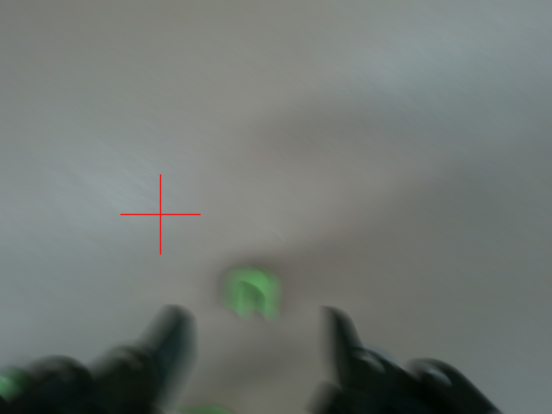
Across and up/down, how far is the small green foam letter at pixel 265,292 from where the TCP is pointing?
0.3 cm right, then 1.4 cm up
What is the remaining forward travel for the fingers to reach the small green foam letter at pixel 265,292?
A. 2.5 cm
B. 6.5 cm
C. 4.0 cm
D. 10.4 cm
A. 2.5 cm
